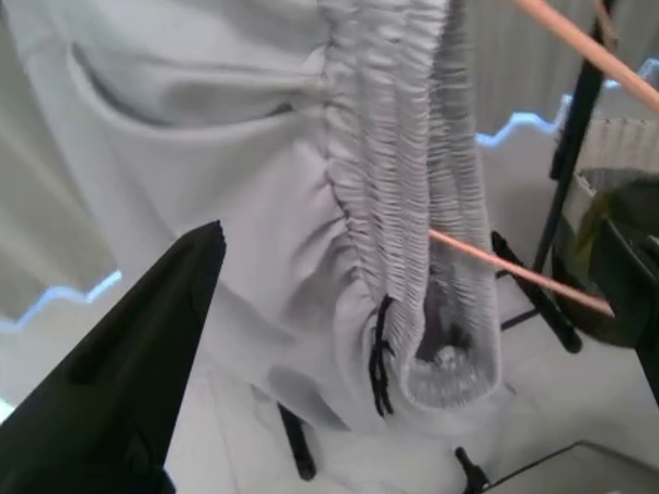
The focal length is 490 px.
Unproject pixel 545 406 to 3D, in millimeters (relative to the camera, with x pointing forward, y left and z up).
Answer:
(1118, -523, -386)

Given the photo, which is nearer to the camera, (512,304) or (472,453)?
(472,453)

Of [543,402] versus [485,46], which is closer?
[543,402]

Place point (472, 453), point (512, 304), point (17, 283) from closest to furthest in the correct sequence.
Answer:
point (472, 453) < point (512, 304) < point (17, 283)

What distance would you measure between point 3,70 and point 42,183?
29.9cm

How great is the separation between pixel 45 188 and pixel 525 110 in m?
1.494

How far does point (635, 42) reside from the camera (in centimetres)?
157.0

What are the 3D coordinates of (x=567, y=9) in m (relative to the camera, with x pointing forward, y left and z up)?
(1.298, -0.672, 0.669)

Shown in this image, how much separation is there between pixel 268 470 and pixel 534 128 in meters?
1.376

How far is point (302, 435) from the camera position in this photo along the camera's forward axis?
115.3cm

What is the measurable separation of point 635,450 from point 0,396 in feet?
5.353

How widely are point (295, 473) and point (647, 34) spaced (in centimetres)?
177.4

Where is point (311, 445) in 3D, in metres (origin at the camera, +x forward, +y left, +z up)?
(1.164, 0.038, -0.478)

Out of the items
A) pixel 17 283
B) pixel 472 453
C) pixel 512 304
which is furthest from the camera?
pixel 17 283

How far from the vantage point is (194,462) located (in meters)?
1.194

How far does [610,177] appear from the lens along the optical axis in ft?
3.693

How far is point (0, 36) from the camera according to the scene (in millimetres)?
992

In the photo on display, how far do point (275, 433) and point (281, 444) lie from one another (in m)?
0.030

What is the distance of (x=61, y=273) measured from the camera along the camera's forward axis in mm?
1496

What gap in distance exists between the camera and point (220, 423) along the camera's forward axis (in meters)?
1.238

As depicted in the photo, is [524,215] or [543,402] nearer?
[543,402]

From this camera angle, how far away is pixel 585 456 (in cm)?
82.4

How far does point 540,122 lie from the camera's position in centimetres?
165.3
